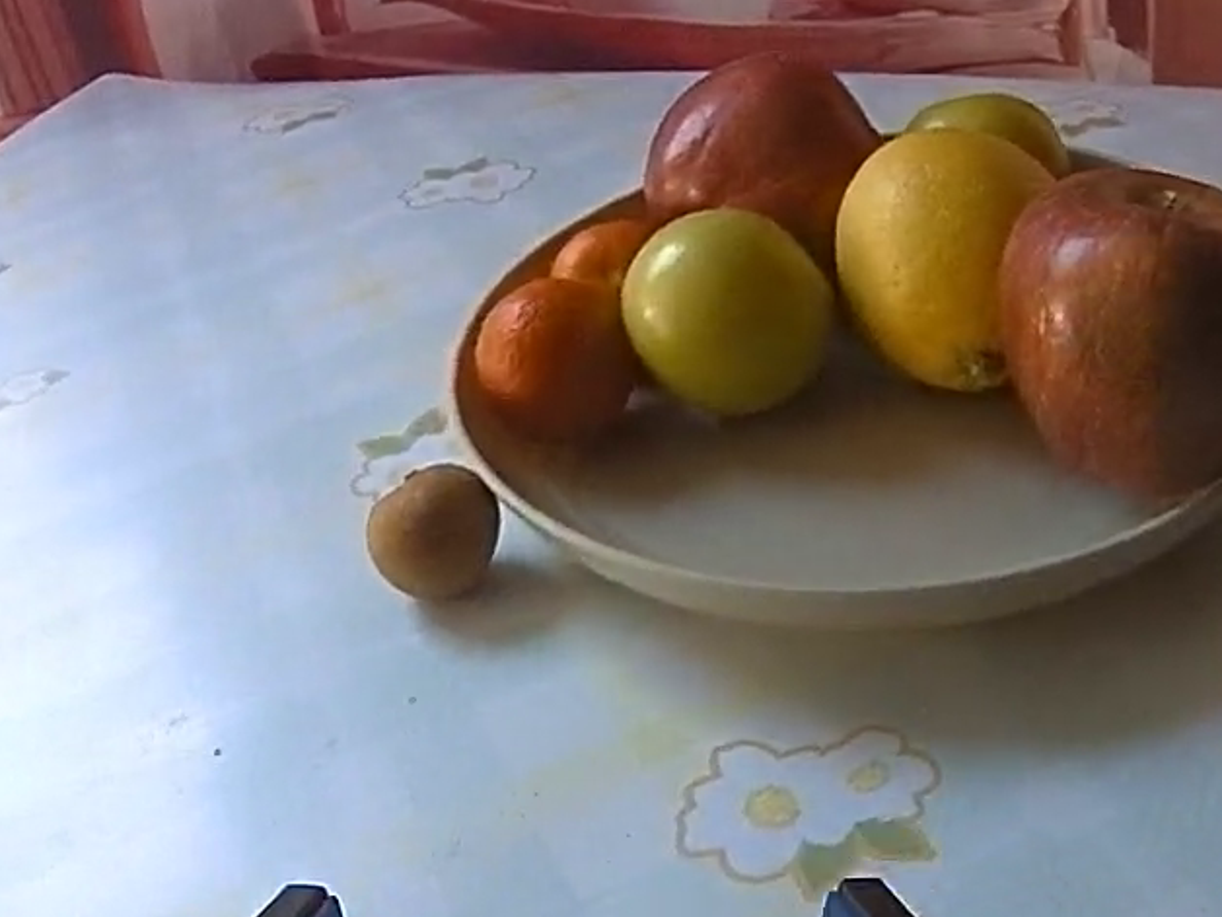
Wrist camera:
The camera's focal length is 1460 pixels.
Q1. width of the small brown fruit near (x=438, y=522)?
A1. 2.9 cm.

Q2. Tell me how wide the green fruit near (x=730, y=312) is.
A2. 4.8 cm.

Q3. Depth reading at the green fruit near (x=730, y=312)?
A3. 30.9 cm.

Q4. The white plate near (x=882, y=505) to the green fruit near (x=730, y=312), how far?
A4. 5.3 cm.

